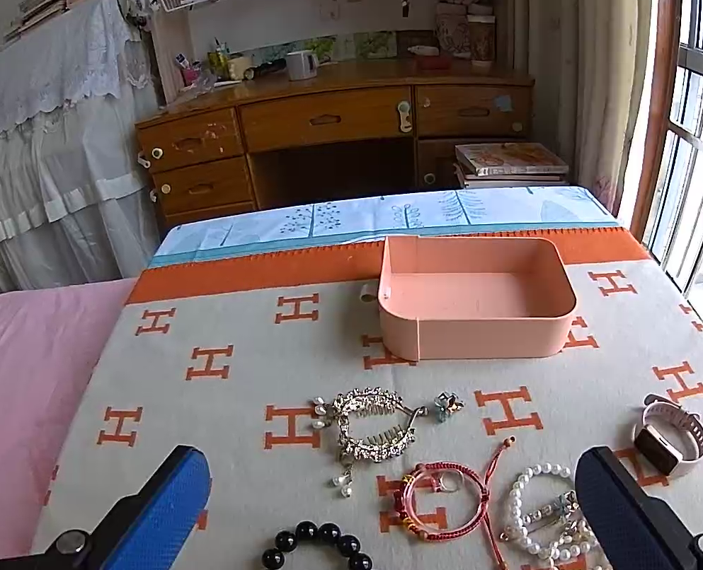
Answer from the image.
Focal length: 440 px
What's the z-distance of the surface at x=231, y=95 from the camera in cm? 120.8 cm.
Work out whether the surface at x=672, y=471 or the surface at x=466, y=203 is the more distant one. The surface at x=466, y=203 is farther.
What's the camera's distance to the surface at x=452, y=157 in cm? It's about 122.0 cm away.
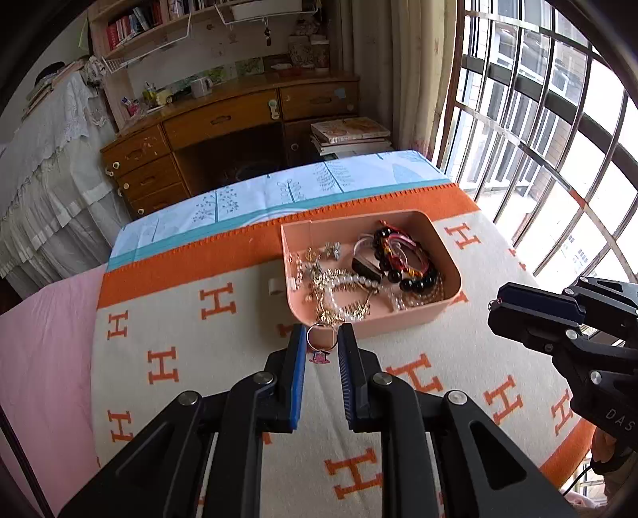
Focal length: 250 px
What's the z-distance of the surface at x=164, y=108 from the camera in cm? 82.5 cm.
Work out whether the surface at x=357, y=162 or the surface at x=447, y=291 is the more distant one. The surface at x=357, y=162 is farther.
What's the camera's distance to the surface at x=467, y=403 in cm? It's about 6.1 cm away.
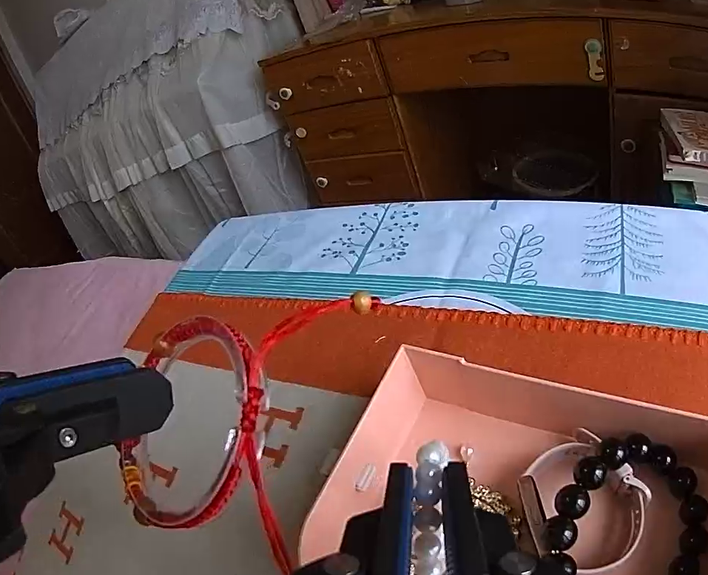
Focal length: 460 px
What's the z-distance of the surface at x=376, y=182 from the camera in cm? 123.2 cm.
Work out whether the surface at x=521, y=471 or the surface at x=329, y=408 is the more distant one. The surface at x=329, y=408 is farther.
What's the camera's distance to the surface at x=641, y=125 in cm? It's about 76.1 cm away.
